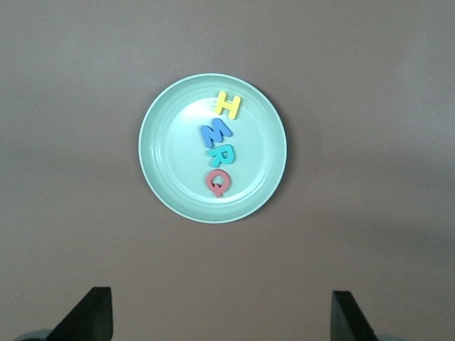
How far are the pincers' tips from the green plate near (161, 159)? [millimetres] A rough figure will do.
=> 377
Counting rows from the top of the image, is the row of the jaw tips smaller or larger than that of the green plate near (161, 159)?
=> larger
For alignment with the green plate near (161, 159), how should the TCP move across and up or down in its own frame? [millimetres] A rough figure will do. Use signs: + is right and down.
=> (-107, -43)
